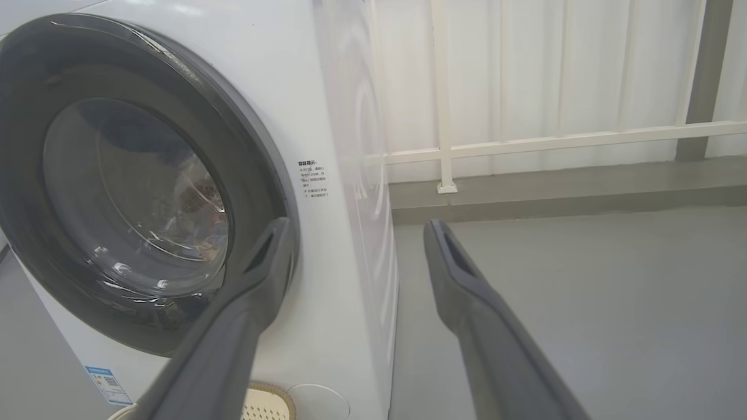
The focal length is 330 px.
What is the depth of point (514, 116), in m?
1.074
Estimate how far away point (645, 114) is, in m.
0.998
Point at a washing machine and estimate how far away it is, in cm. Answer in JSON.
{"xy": [144, 58], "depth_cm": 32.5}
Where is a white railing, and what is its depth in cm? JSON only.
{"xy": [455, 152], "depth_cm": 109.9}
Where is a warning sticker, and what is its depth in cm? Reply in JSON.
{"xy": [313, 175], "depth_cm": 37.8}
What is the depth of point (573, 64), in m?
0.988
